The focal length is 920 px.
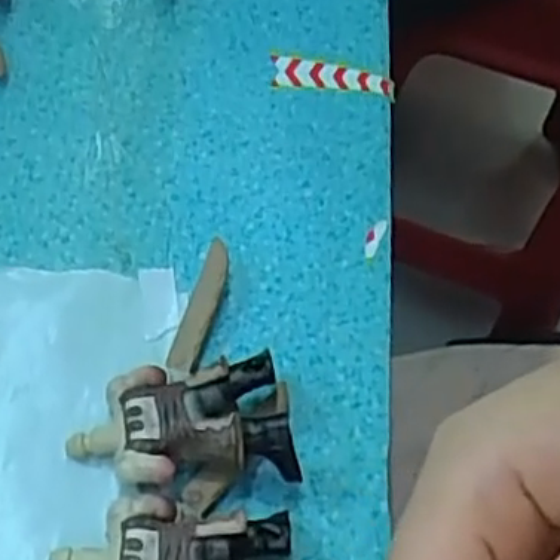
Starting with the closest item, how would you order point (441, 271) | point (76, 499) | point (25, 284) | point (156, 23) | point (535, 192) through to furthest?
point (76, 499)
point (25, 284)
point (156, 23)
point (441, 271)
point (535, 192)

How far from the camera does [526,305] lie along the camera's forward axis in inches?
42.24

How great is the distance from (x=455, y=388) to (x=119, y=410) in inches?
10.83

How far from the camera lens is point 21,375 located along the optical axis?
0.264 m

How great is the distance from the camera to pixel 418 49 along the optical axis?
827 millimetres

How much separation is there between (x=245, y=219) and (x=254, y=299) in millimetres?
31

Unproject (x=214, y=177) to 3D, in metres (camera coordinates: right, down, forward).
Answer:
(-0.022, -0.035, 0.315)

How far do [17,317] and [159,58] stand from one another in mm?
119

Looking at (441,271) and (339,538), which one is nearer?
(339,538)

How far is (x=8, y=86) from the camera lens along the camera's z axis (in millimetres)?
317

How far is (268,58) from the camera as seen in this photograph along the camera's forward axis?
1.143ft

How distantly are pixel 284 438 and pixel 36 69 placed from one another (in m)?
0.168

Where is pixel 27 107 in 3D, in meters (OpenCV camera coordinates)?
(-0.089, -0.061, 0.316)

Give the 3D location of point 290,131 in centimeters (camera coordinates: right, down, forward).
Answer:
(0.4, -5.3, 32.9)

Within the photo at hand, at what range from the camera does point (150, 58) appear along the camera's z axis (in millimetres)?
335

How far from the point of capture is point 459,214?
4.485ft

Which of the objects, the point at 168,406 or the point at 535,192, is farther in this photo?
the point at 535,192

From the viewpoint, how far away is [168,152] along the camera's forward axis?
0.317 meters

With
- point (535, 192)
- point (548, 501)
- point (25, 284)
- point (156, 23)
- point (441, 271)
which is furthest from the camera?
point (535, 192)

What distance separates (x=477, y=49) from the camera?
823 mm

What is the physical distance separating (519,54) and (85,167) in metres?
0.587

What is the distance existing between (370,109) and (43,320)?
0.147 metres

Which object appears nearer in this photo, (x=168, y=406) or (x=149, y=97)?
(x=168, y=406)
